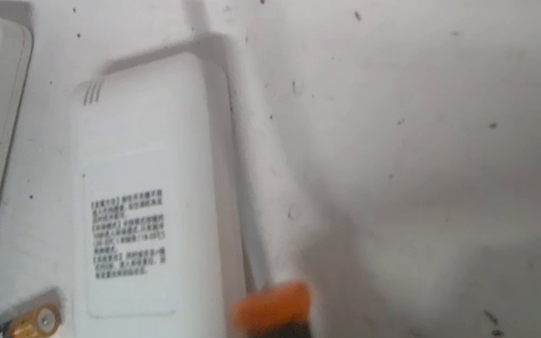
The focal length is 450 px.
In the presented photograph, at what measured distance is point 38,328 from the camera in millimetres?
157

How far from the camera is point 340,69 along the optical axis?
12.4cm

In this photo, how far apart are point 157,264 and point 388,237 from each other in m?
0.062

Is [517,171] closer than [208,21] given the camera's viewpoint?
Yes

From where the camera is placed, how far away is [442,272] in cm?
11.5

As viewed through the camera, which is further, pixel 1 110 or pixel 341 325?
pixel 1 110

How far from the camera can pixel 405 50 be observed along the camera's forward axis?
117 mm

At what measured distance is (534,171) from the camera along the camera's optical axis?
0.106m

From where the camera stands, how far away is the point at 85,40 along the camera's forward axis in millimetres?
161

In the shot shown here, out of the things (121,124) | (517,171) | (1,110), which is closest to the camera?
(517,171)

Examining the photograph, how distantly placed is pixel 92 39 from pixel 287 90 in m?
0.077

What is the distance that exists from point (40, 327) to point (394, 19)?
0.470ft

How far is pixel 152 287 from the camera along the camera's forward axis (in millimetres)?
128

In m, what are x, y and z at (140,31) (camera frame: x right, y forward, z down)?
(-0.044, 0.151, -0.044)

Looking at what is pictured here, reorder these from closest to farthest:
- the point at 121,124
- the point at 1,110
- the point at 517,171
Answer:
1. the point at 517,171
2. the point at 121,124
3. the point at 1,110

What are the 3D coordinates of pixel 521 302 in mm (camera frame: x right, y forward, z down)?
(59, 108, 29)

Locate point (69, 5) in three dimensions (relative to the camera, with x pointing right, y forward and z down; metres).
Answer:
(-0.074, 0.165, -0.057)

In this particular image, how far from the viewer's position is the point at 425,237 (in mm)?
116

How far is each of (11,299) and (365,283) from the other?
12.9 cm

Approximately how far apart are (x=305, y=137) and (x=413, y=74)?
0.033m

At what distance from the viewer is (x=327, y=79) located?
125 millimetres

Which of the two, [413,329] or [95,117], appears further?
[95,117]

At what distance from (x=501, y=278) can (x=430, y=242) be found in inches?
0.69
